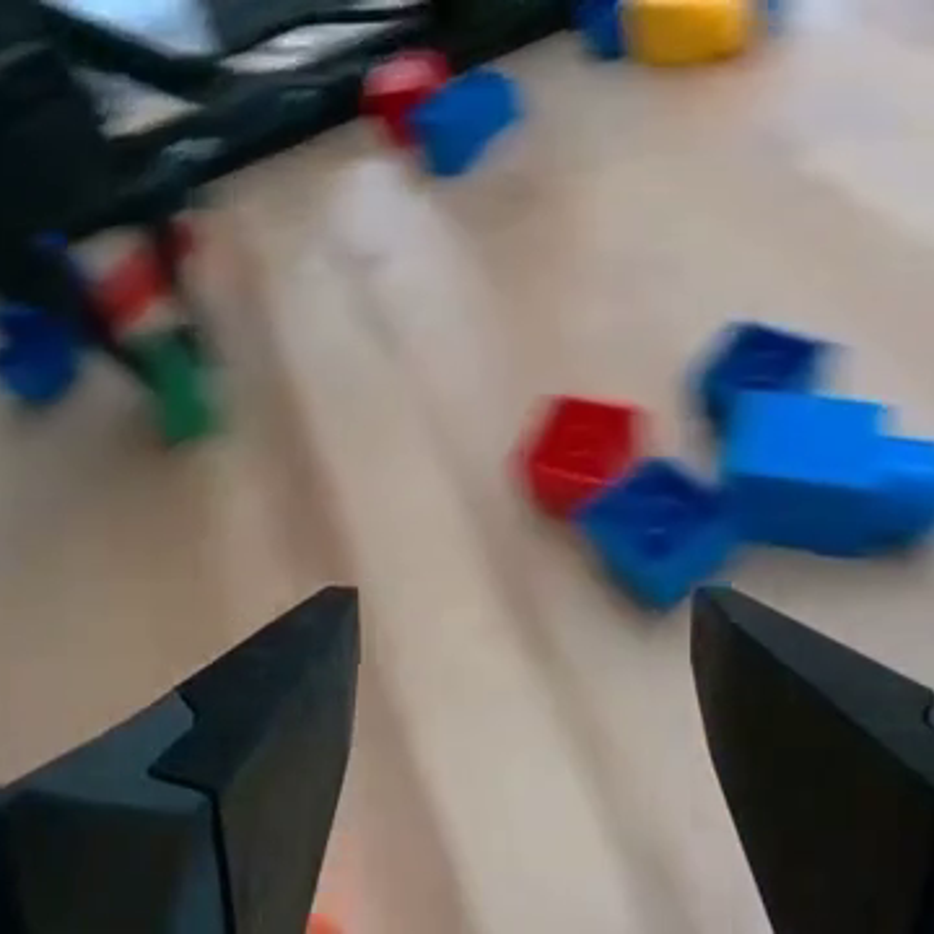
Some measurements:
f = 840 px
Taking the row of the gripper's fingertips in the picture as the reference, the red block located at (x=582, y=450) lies above it.
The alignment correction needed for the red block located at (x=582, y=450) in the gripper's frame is 1.2 in to the right and 1.2 in down.
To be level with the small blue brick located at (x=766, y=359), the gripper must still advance 6.5 in.
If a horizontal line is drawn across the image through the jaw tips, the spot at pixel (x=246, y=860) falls below it.
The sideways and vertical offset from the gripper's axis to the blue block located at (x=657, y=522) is 1.9 in to the right and 1.6 in down.
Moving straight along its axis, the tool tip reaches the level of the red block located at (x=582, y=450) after 6.0 in.
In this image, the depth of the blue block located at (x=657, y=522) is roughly 9.3 in.
